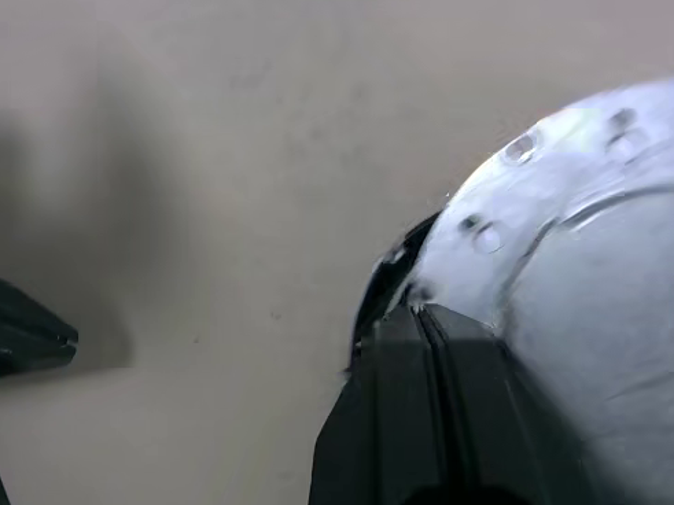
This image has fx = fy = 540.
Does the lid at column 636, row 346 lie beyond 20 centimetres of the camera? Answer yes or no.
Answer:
no
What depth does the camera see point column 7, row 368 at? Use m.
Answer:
about 0.129 metres
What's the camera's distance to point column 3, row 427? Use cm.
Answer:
about 14.0 centimetres
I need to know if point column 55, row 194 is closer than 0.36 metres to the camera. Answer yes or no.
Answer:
yes
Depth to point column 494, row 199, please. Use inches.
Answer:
about 3.8 inches
